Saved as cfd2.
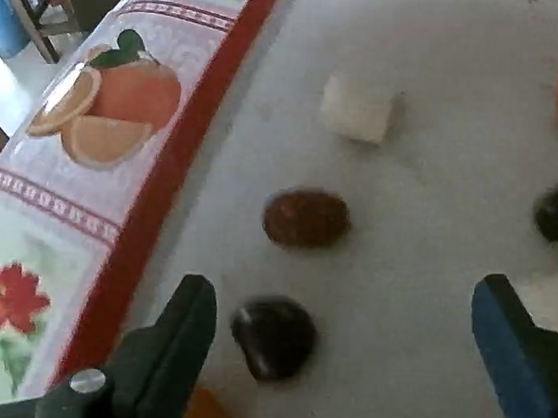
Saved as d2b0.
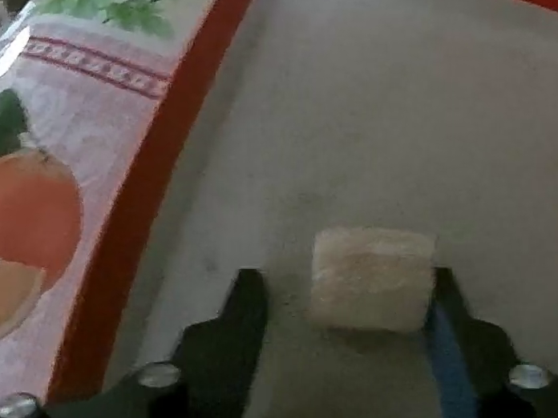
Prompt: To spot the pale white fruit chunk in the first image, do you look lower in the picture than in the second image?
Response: no

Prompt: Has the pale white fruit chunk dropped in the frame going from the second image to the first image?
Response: no

